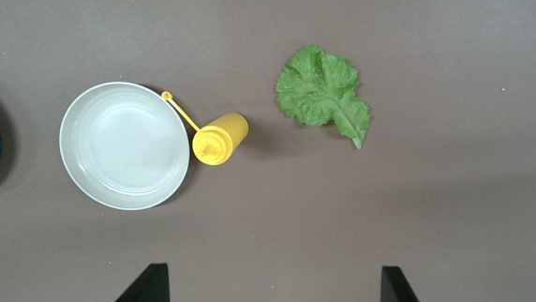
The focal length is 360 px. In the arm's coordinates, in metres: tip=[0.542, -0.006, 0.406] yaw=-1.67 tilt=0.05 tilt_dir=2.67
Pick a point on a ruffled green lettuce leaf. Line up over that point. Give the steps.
Ruffled green lettuce leaf: pixel (322, 92)
Spot straight below the gripper: (296, 139)
Offset right in the picture ≈ 0.039 m
Offset up in the picture ≈ 0.072 m
Picture right, in the arm's axes = (cos(yaw), sin(yaw)) = (cos(-1.67), sin(-1.67)) = (-0.099, -0.995)
Picture up, in the arm's axes = (-sin(yaw), cos(yaw)) = (0.995, -0.099)
Move = offset right × picture right + offset up × picture up = 0.039 × (-0.099, -0.995) + 0.072 × (0.995, -0.099) = (0.068, -0.046) m
Target = tip + move = (0.542, -0.006) + (0.068, -0.046) = (0.610, -0.052) m
Length of the move = √(0.068² + (-0.046)²) = 0.082 m
Lined up before the move (within 0.02 m)? 0.082 ≥ 0.02, so no
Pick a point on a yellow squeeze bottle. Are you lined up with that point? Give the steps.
Yellow squeeze bottle: pixel (220, 139)
Spot straight below the gripper: (296, 139)
Offset right in the picture ≈ -0.084 m
Offset up in the picture ≈ 0.024 m
Picture right, in the arm's axes = (cos(yaw), sin(yaw)) = (cos(-1.67), sin(-1.67)) = (-0.099, -0.995)
Picture up, in the arm's axes = (-sin(yaw), cos(yaw)) = (0.995, -0.099)
Move = offset right × picture right + offset up × picture up = -0.084 × (-0.099, -0.995) + 0.024 × (0.995, -0.099) = (0.032, 0.081) m
Target = tip + move = (0.542, -0.006) + (0.032, 0.081) = (0.574, 0.075) m
Length of the move = √(0.032² + 0.081²) = 0.087 m
Lined up (within 0.02 m)? 0.087 ≥ 0.02, so no
